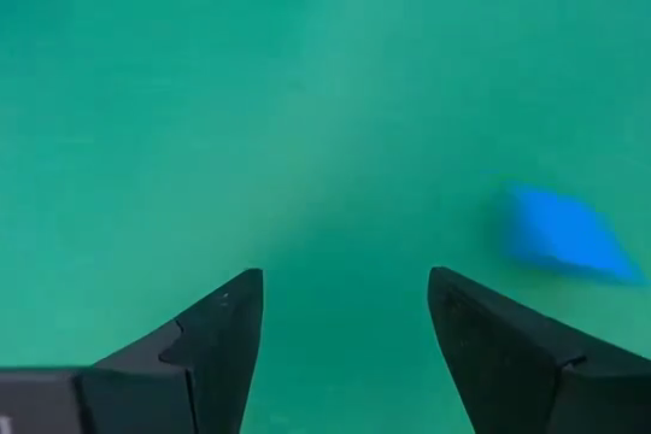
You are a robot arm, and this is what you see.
Input: Which ways, and how much each, should the gripper shift so its fingertips land on the blue block?
A. right by 7.0 cm, then up by 0.8 cm, then forward by 1.7 cm
B. left by 7.0 cm, then up by 0.8 cm, then forward by 1.7 cm
Output: A
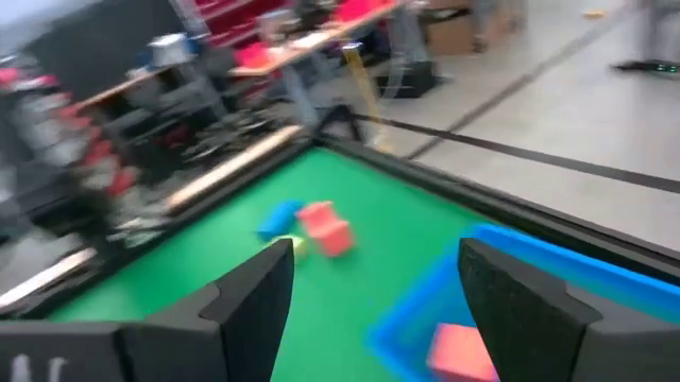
Input: Which ways, and how much each, should the gripper shift so its fingertips land on the blue slatted plastic tray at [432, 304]?
A. right by 4.5 cm, then down by 8.2 cm, then forward by 7.6 cm
B. left by 4.5 cm, then up by 8.2 cm, then forward by 7.6 cm
C. left by 4.5 cm, then down by 8.2 cm, then forward by 7.6 cm
D. right by 4.5 cm, then up by 8.2 cm, then forward by 7.6 cm
Output: A
